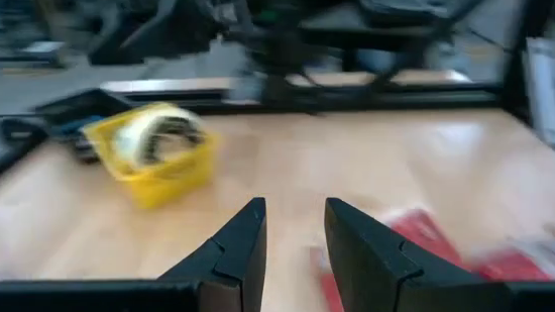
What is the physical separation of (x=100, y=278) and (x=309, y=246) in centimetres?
19.9

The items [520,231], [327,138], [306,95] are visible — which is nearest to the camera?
[520,231]

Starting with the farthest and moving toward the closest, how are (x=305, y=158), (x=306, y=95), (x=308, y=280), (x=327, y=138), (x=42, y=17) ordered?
(x=42, y=17) → (x=306, y=95) → (x=327, y=138) → (x=305, y=158) → (x=308, y=280)

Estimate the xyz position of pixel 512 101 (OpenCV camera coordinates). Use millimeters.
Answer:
(360, -84, 511)

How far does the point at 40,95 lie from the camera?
3.05 meters

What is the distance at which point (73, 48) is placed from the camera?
4348mm

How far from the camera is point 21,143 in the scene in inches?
18.44

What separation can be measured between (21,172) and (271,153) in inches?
13.69

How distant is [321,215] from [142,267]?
180mm

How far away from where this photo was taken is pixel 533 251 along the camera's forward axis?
0.867ft

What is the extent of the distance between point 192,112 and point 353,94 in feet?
0.89

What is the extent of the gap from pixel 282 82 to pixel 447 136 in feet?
0.84

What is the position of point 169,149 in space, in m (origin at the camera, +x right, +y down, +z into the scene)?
(-0.115, -0.007, 0.342)

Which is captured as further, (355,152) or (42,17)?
(42,17)

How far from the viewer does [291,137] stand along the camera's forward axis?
1.563ft

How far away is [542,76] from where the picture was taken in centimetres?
45.2

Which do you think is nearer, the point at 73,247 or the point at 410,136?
the point at 73,247

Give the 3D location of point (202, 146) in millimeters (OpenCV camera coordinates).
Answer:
(-84, -10, 361)

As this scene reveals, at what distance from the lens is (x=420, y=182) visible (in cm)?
38.2

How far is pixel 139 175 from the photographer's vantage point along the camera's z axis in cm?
32.4

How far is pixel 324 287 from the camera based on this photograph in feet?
0.89

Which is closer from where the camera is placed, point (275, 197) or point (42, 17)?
point (275, 197)

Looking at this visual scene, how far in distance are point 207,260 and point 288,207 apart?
293mm
